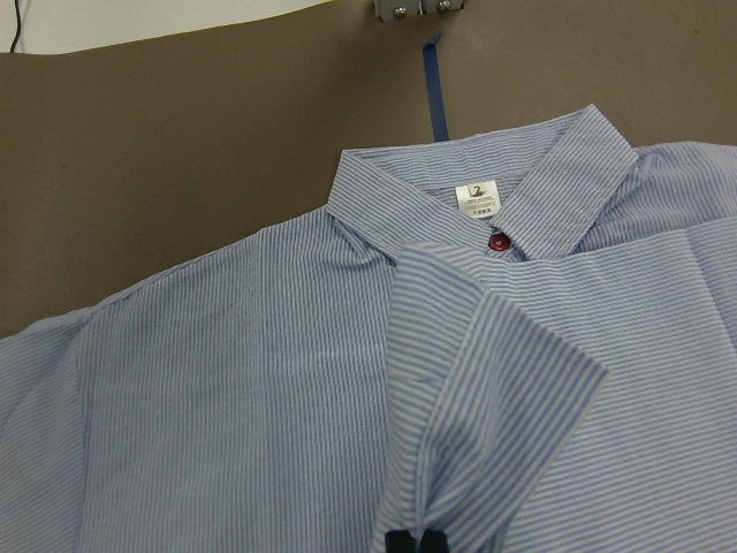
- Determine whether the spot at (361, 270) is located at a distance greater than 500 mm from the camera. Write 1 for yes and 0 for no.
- 0
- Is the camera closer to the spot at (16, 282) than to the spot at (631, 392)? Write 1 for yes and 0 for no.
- 0
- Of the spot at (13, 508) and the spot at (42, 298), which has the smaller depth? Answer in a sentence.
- Between the spot at (13, 508) and the spot at (42, 298), the one closer to the camera is the spot at (13, 508).
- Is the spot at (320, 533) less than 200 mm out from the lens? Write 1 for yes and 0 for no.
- 0
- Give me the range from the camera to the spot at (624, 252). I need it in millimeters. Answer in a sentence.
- The distance between the lens and the spot at (624, 252) is 311 mm.
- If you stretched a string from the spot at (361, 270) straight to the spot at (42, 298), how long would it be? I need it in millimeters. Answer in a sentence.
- In the real scene, the spot at (361, 270) and the spot at (42, 298) are separated by 213 mm, point to point.
